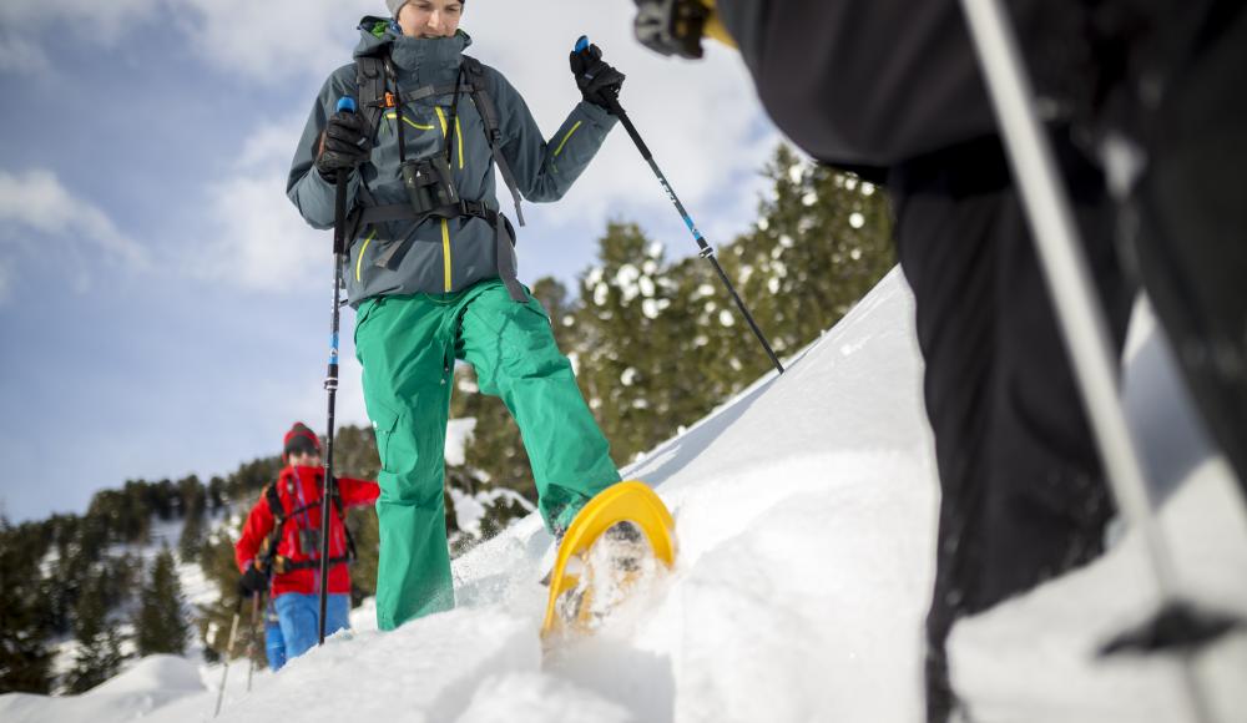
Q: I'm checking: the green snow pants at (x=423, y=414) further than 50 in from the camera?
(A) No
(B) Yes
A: (B) Yes
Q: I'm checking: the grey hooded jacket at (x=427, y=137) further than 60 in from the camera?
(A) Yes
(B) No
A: (A) Yes
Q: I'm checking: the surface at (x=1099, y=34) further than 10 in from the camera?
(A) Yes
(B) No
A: (A) Yes
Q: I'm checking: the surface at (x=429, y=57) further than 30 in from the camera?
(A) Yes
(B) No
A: (A) Yes
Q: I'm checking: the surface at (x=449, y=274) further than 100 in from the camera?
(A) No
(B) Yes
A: (A) No
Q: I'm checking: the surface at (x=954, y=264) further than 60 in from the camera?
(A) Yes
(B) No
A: (B) No
